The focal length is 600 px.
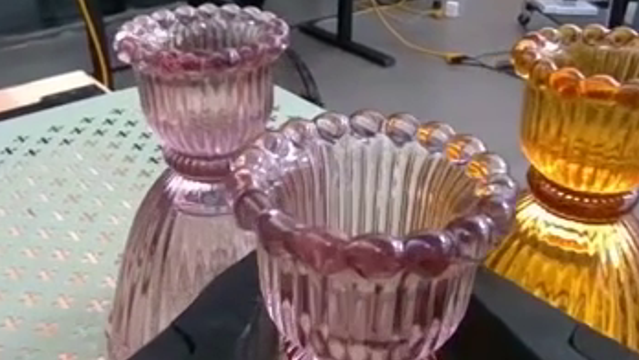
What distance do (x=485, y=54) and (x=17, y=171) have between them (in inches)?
104.65

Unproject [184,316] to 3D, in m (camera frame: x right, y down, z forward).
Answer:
(-0.017, 0.018, 0.077)

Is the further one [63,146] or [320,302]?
[63,146]

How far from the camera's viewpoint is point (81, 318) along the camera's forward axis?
340mm

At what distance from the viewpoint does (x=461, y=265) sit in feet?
0.223

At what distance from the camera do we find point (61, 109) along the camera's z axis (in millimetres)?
541

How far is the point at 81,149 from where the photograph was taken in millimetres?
485

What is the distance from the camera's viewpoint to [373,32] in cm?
300.0

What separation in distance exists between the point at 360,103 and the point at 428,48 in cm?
70.8

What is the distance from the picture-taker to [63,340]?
0.327 m

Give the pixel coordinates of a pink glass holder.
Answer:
[201, 114]

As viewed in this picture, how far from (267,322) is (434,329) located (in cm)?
2.3

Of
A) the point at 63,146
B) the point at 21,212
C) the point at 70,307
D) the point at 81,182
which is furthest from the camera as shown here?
the point at 63,146

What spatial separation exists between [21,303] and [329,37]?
2.595 m

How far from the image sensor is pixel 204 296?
84mm

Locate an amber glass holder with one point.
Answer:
(606,160)

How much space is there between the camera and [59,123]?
1.702ft

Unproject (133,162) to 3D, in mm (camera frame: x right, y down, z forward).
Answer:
(-150, -14, 474)

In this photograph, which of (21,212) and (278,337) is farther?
(21,212)
